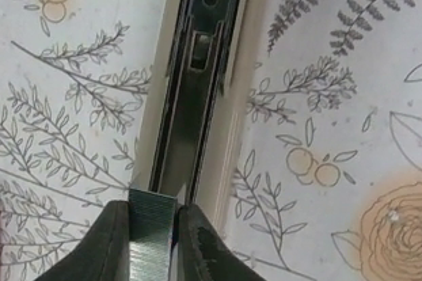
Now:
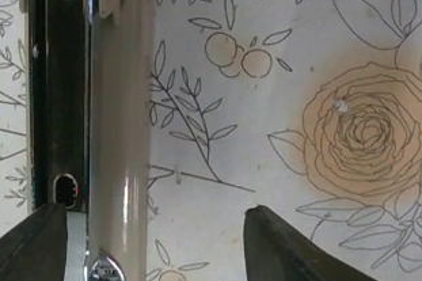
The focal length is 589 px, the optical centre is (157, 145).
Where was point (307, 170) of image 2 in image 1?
[362, 266]
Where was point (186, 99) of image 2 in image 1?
[267, 198]
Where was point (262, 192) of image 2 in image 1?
out of view
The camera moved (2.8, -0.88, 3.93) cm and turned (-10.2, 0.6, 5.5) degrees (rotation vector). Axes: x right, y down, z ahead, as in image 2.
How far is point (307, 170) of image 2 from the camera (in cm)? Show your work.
Match in image 1: (362, 266)
Lens distortion: small
Without the rotation = (362, 266) rotated by (10.2, -0.6, -5.5) degrees = (357, 140)
Disparity in x = 357 - 307 = 50 px
Pixels from centre = 357 - 157 = 200 px
Depth = (focal length · move right - pixels from centre · move ahead) / disparity = (589 · 2.8 - 200 · 3.93) / 50 = (1649.2 - 786) / 50 = 863.2 / 50 = 17.3 cm
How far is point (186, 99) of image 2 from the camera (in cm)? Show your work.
Match in image 1: (267, 198)
Lens distortion: small
Without the rotation = (267, 198) rotated by (10.2, -0.6, -5.5) degrees = (260, 83)
Disparity in x = 260 - 186 = 74 px
Pixels from centre = 260 - 157 = 103 px
Depth = (focal length · move right - pixels from centre · move ahead) / disparity = (589 · 2.8 - 103 · 3.93) / 74 = (1649.2 - 404.79) / 74 = 1244.41 / 74 = 16.8 cm
